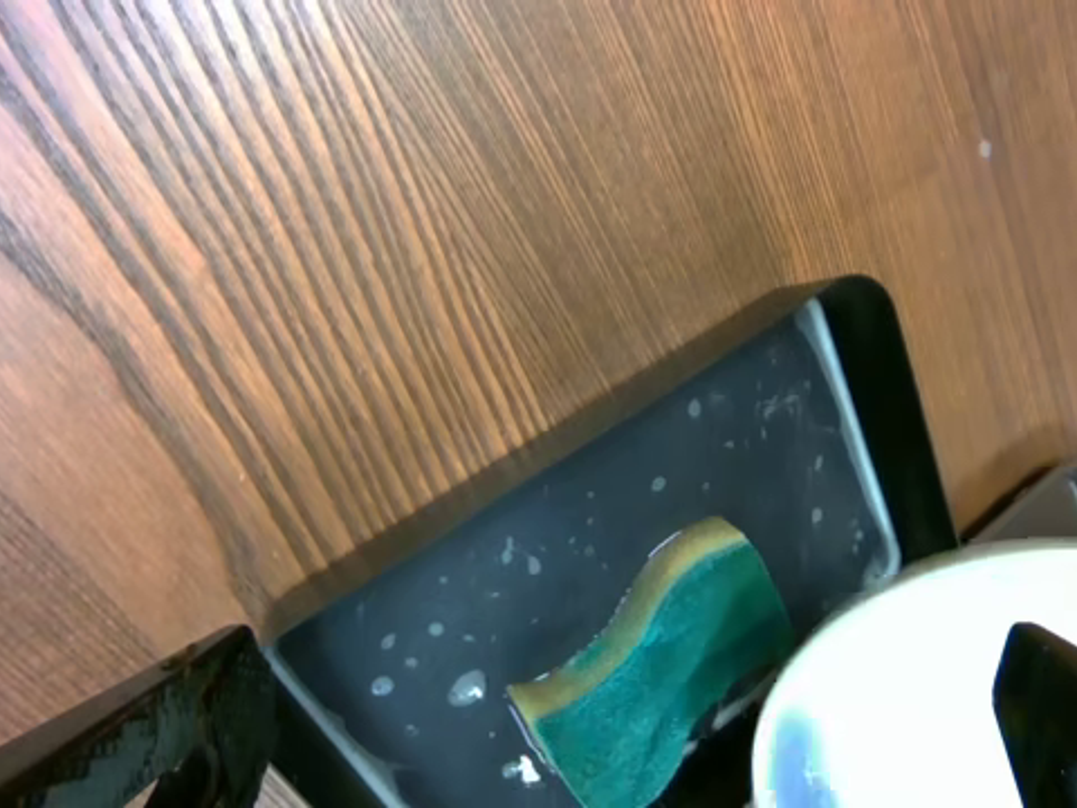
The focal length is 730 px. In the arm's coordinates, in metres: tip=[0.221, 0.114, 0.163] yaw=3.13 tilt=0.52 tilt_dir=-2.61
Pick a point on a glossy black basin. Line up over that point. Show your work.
Glossy black basin: at (586, 506)
Spot straight below the gripper: (407, 408)
Offset right in the picture ≈ 0.066 m
Offset up in the picture ≈ -0.043 m
Picture right, in the arm's axes = (cos(yaw), sin(yaw)) = (cos(3.13), sin(3.13)) = (-1.000, 0.012)
Picture up, in the arm's axes = (-sin(yaw), cos(yaw)) = (-0.012, -1.000)
Move = offset right · picture right + offset up · picture up = 0.066 · (-1.000, 0.012) + (-0.043) · (-0.012, -1.000) = (-0.065, 0.044) m
Target = tip + move = (0.221, 0.114) + (-0.065, 0.044) = (0.156, 0.158) m
Distance to move = √((-0.065)² + 0.044²) = 0.078 m
Already lined up (within 0.02 m)? 0.078 ≥ 0.02, so no
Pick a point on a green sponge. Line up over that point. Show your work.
Green sponge: at (667, 652)
Spot straight below the gripper: (407, 408)
Offset right in the picture ≈ 0.088 m
Offset up in the picture ≈ -0.097 m
Picture right, in the arm's axes = (cos(yaw), sin(yaw)) = (cos(3.13), sin(3.13)) = (-1.000, 0.012)
Picture up, in the arm's axes = (-sin(yaw), cos(yaw)) = (-0.012, -1.000)
Move = offset right · picture right + offset up · picture up = 0.088 · (-1.000, 0.012) + (-0.097) · (-0.012, -1.000) = (-0.087, 0.098) m
Target = tip + move = (0.221, 0.114) + (-0.087, 0.098) = (0.134, 0.212) m
Distance to move = √((-0.087)² + 0.098²) = 0.131 m
Already lined up (within 0.02 m)? 0.131 ≥ 0.02, so no
